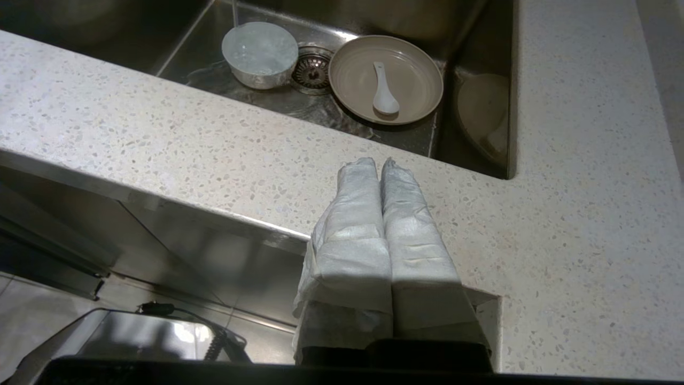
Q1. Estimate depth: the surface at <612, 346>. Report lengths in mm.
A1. 244

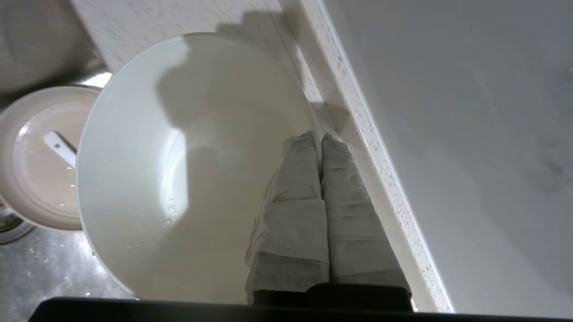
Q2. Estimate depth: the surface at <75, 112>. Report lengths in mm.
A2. 411

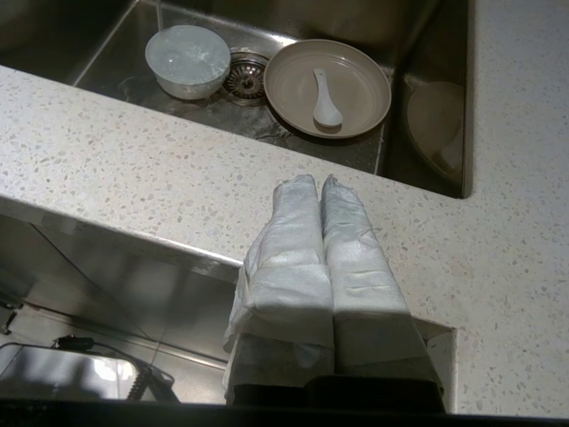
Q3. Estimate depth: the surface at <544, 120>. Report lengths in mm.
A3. 360

